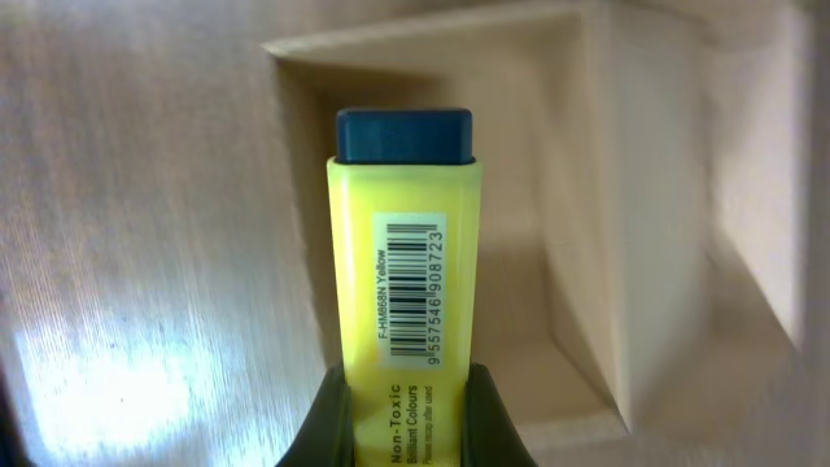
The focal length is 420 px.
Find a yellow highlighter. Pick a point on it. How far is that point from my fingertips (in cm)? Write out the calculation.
Where the fingertips would meet: pixel (410, 386), depth ≈ 9.5 cm
Yellow highlighter: pixel (405, 169), depth ≈ 6.5 cm
Forward = object depth − fingertip depth = 6.5 − 9.5 = -3.0 cm
Right of the fingertips ≈ -0.1 cm
Down from the fingertips ≈ -4.5 cm
Straight-line distance = √(forward² + right² + down²) = √((-3.0)² + (-0.1)² + (-4.5)²) = 5.4 cm
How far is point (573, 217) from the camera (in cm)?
28.8
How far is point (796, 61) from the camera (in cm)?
27.4
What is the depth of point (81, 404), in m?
0.307
